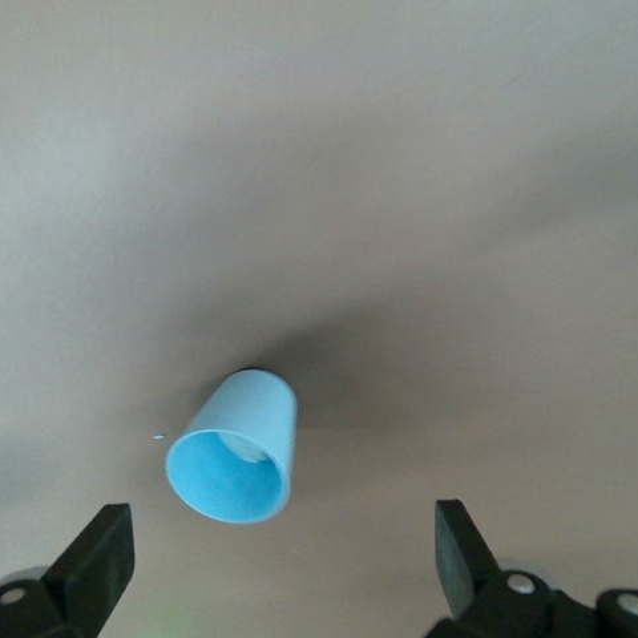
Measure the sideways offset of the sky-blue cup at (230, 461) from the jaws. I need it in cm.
5.1 centimeters left, roughly.
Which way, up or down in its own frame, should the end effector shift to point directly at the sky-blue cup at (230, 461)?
It's down in the gripper's frame.
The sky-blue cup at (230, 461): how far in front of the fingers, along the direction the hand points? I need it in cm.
Something like 19.0 centimeters.
